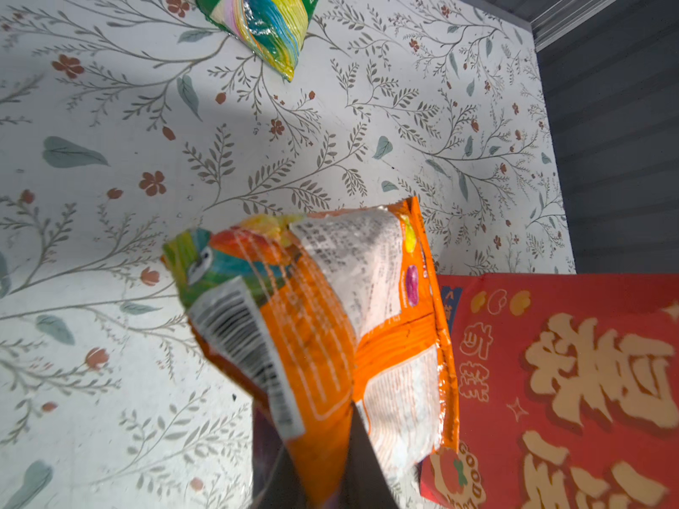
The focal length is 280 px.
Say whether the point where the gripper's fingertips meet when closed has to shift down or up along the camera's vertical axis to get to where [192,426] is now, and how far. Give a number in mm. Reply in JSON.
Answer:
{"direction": "down", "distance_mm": 59}

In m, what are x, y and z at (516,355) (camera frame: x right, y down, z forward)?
(0.129, 0.069, 0.216)

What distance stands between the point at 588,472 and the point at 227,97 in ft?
1.097

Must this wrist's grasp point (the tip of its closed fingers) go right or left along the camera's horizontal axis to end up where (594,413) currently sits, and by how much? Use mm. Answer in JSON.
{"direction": "right", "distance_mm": 153}

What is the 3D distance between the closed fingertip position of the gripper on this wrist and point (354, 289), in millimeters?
42

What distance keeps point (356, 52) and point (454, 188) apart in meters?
0.183

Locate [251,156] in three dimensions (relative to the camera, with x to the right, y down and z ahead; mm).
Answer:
(-72, -75, 228)

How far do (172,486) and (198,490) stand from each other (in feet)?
0.056

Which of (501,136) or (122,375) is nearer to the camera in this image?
(122,375)

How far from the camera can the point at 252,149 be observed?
0.229m

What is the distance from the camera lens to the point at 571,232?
1.868 ft

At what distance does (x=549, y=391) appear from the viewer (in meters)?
0.194

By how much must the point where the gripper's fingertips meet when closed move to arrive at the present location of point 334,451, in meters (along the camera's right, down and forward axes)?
(0.004, -0.010, -0.032)

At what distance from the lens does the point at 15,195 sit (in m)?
0.153

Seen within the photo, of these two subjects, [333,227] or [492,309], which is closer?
[333,227]

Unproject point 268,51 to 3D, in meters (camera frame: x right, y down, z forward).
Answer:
(-0.057, -0.152, 0.225)

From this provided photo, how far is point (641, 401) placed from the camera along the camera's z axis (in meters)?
0.159

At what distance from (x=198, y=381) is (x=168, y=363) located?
0.076 ft

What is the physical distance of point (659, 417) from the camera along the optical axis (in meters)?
0.152

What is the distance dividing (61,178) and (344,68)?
25.0 cm

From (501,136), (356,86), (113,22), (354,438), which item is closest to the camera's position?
(354,438)

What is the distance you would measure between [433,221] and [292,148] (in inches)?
7.04

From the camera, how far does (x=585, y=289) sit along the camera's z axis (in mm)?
201

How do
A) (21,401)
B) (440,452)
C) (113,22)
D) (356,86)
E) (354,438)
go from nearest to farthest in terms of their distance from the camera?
(354,438), (21,401), (113,22), (440,452), (356,86)

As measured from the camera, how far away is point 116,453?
0.545ft

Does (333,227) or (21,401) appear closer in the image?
(333,227)

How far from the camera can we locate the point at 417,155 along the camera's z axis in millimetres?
330
